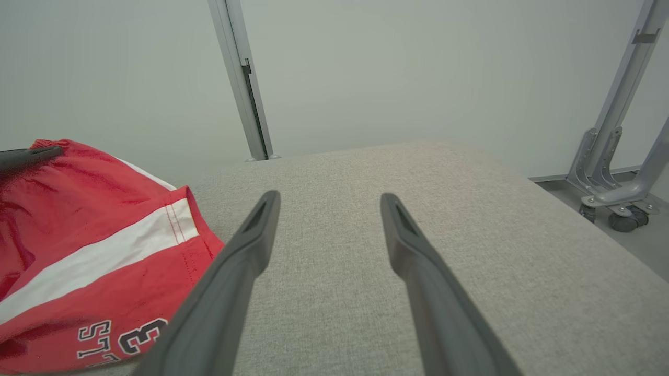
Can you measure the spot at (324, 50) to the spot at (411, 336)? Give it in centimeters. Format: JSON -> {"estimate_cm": 61.4}
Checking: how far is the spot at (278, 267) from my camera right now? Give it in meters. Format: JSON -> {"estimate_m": 0.227}
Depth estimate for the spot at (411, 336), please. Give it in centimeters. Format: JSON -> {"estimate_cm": 17.3}
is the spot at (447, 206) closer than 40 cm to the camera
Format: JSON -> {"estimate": true}
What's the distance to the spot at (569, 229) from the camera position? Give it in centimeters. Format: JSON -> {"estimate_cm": 25.0}
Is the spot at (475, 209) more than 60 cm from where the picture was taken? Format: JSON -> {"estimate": false}
